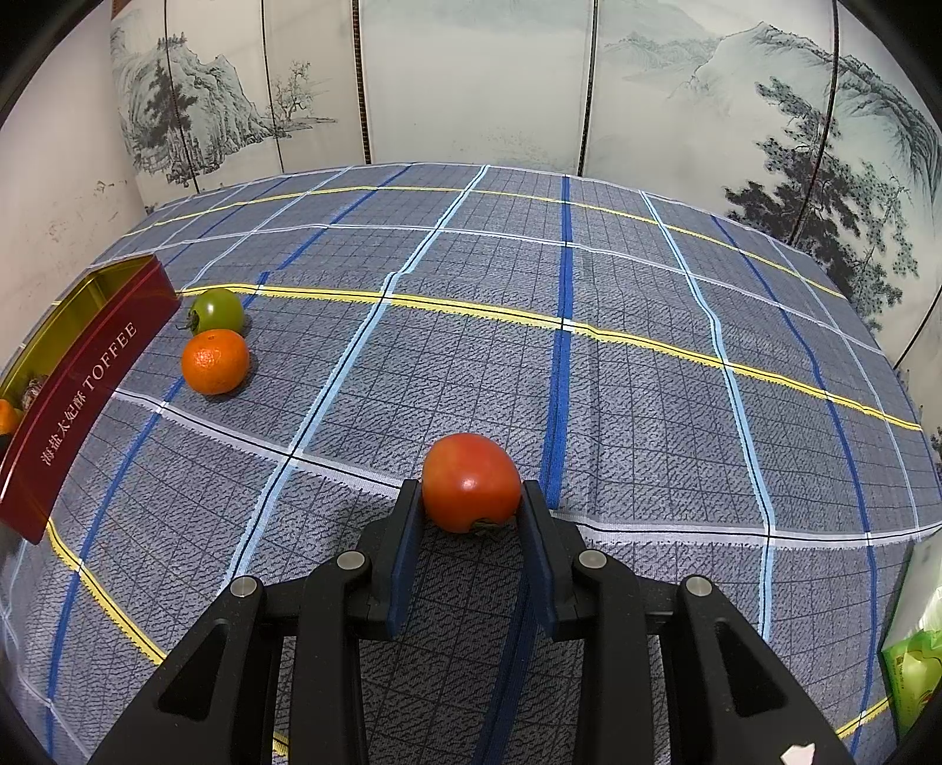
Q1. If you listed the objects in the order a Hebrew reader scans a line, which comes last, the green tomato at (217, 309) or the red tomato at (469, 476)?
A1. the green tomato

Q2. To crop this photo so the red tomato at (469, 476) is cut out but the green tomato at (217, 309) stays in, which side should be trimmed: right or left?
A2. right

